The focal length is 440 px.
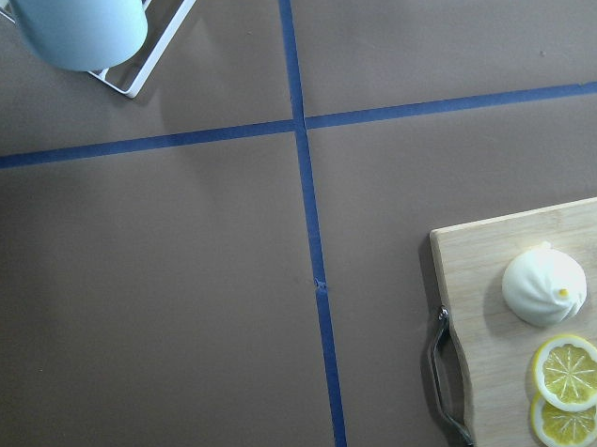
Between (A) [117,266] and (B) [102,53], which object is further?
(A) [117,266]

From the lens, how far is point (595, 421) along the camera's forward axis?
0.343 metres

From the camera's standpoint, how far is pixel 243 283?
0.359m

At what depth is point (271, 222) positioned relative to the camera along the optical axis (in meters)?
0.359

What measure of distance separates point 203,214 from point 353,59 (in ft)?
0.579

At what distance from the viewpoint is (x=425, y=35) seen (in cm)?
36.0

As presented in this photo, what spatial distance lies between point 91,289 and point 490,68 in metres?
0.374

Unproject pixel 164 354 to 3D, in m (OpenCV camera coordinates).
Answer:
(-0.110, 0.107, 0.357)

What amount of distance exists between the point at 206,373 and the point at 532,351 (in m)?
0.262

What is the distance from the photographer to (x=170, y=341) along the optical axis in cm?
35.8

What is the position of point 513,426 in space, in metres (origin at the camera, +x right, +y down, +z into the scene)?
(0.172, 0.162, 0.346)

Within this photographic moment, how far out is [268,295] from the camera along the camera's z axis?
0.359 metres

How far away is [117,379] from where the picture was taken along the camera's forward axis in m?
0.357

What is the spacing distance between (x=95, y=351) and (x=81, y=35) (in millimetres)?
242

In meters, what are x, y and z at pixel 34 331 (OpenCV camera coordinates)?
(-0.216, 0.088, 0.356)

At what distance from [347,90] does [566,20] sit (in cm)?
19.1

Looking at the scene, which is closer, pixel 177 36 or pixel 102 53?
pixel 102 53

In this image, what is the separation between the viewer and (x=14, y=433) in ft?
1.164

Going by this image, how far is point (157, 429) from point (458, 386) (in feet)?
0.819

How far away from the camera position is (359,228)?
1.180 ft
